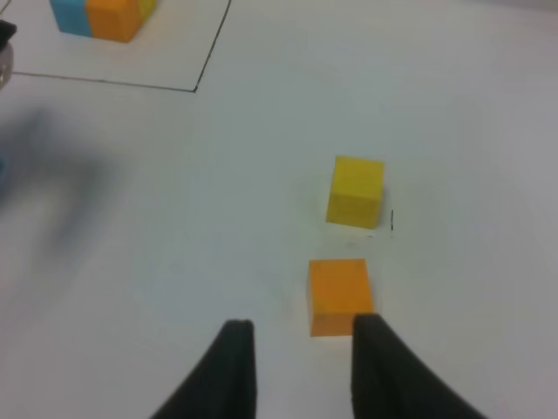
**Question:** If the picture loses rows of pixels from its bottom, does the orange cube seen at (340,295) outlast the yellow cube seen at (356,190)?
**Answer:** no

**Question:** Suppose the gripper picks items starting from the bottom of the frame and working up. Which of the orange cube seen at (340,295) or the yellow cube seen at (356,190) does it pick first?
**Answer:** the orange cube

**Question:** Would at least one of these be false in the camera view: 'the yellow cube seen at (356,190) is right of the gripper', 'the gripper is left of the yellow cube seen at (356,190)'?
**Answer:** no

